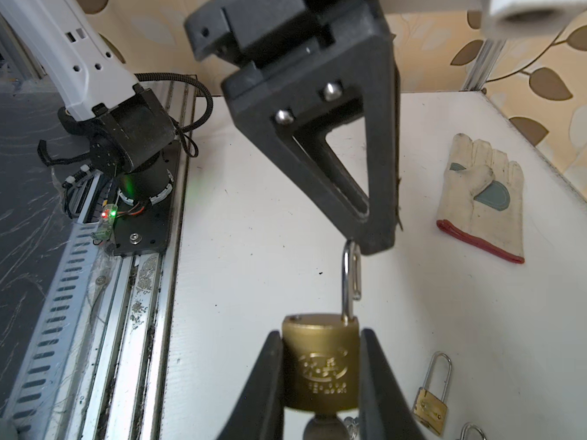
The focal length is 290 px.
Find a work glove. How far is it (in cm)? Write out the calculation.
Pixel: (481, 208)
Edges: (443, 190), (521, 204)
Apparent size = √((521 − 443)² + (204 − 190)²) = 79 px
Real size ≈ 14.1 cm
Distance = focal length × real size ÷ apparent size = 290 × 14.1 ÷ 79 = 51.8 cm
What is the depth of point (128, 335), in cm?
31.4
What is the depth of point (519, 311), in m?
0.39
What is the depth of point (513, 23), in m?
0.11
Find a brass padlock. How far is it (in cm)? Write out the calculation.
Pixel: (322, 342)
Edges: (282, 326), (359, 327)
Apparent size = √((359 − 282)² + (327 − 326)²) = 77 px
Real size ≈ 2.4 cm
Distance = focal length × real size ÷ apparent size = 290 × 2.4 ÷ 77 = 9.0 cm
